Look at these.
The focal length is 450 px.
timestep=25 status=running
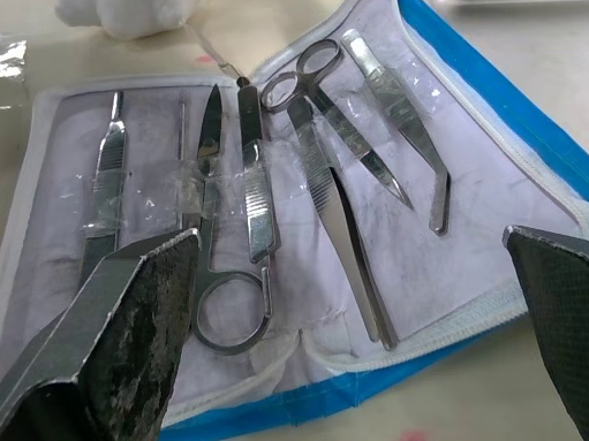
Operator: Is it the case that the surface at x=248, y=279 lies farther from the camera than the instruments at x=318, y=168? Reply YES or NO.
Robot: NO
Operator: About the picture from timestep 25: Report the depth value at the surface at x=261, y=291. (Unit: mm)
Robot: Roughly 127 mm
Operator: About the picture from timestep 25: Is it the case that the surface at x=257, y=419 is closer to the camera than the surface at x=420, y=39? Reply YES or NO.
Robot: YES
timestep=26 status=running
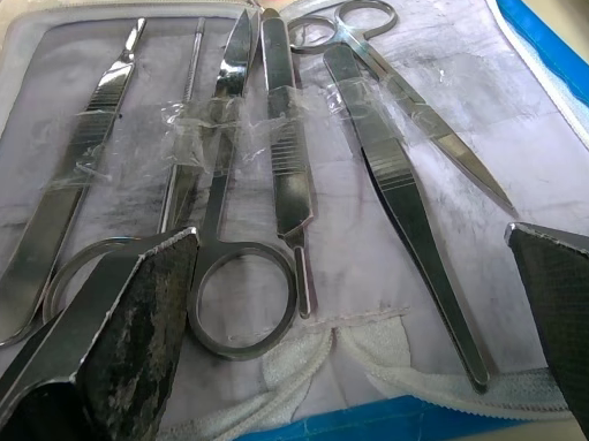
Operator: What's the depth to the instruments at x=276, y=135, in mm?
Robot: Roughly 126 mm
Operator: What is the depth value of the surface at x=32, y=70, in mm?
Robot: Roughly 159 mm
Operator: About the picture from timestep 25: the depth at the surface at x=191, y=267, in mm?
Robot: Roughly 93 mm
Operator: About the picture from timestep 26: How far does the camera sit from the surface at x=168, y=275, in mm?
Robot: Roughly 91 mm
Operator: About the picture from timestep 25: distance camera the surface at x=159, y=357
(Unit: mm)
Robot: Roughly 76 mm
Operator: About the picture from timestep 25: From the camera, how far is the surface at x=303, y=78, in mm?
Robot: Roughly 192 mm
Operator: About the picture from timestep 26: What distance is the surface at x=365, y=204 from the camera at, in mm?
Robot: Roughly 112 mm
